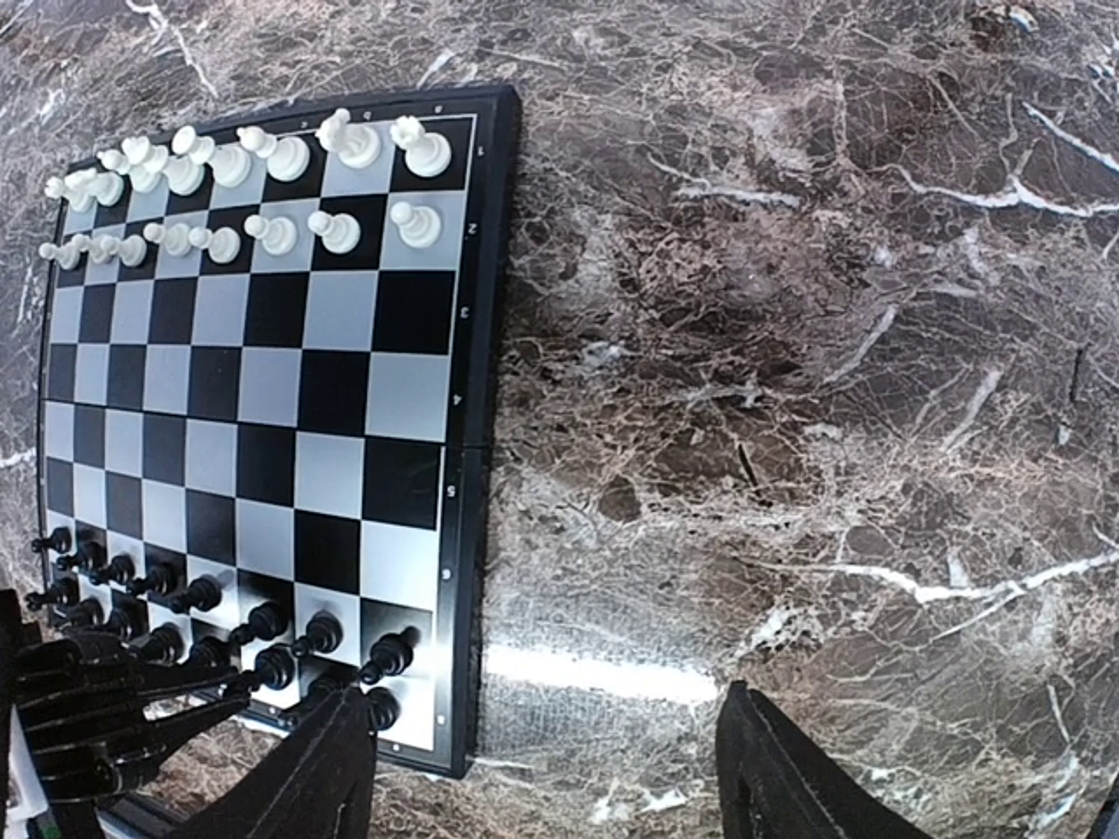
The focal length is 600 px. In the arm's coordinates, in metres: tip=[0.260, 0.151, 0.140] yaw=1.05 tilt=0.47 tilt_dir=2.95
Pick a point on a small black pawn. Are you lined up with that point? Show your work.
Small black pawn: at (320, 638)
Going straight down, the gripper lands at: (602, 557)
Offset right in the picture ≈ -0.110 m
Offset up in the picture ≈ -0.035 m
Picture right, in the arm's axes = (cos(yaw), sin(yaw)) = (cos(1.05), sin(1.05)) = (0.498, 0.867)
Picture up, in the arm's axes = (-sin(yaw), cos(yaw)) = (-0.867, 0.498)
Move = offset right × picture right + offset up × picture up = -0.110 × (0.498, 0.867) + (-0.035) × (-0.867, 0.498) = (-0.024, -0.113) m
New position = tip + move = (0.260, 0.151) + (-0.024, -0.113) = (0.236, 0.038) m
Length of the move = √((-0.024)² + (-0.113)²) = 0.116 m
Lined up (within 0.02 m)? 0.116 ≥ 0.02, so no
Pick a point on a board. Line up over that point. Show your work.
Board: at (266, 423)
Going straight down, the gripper lands at: (602, 557)
Offset right in the picture ≈ -0.136 m
Offset up in the picture ≈ 0.051 m
Picture right, in the arm's axes = (cos(yaw), sin(yaw)) = (cos(1.05), sin(1.05)) = (0.498, 0.867)
Picture up, in the arm's axes = (-sin(yaw), cos(yaw)) = (-0.867, 0.498)
Move = offset right × picture right + offset up × picture up = -0.136 × (0.498, 0.867) + 0.051 × (-0.867, 0.498) = (-0.112, -0.093) m
New position = tip + move = (0.260, 0.151) + (-0.112, -0.093) = (0.148, 0.058) m
Length of the move = √((-0.112)² + (-0.093)²) = 0.146 m
Lined up before the move (within 0.02 m)? 0.146 ≥ 0.02, so no
